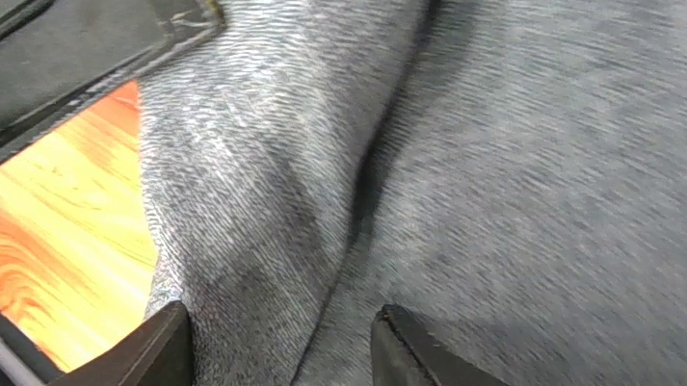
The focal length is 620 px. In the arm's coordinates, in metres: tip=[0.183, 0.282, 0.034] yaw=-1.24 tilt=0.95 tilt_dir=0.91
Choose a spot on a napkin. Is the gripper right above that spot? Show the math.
Napkin: at (572, 122)
Spot straight below the gripper: (280, 320)
Gap right in the image: about 0.060 m
Gap up in the image: about 0.045 m
Image right, in the arm's axes = (cos(yaw), sin(yaw)) = (cos(-1.24), sin(-1.24)) = (0.325, -0.946)
Image up, in the arm's axes = (-sin(yaw), cos(yaw)) = (0.946, 0.325)
Move = gap right * image right + gap up * image up = 0.060 * (0.325, -0.946) + 0.045 * (0.946, 0.325) = (0.062, -0.042) m
New position = tip + move = (0.183, 0.282) + (0.062, -0.042) = (0.245, 0.240) m
Distance to move = sqrt(0.062^2 + (-0.042)^2) = 0.075 m
Lined up (within 0.02 m)? 0.075 >= 0.02, so no
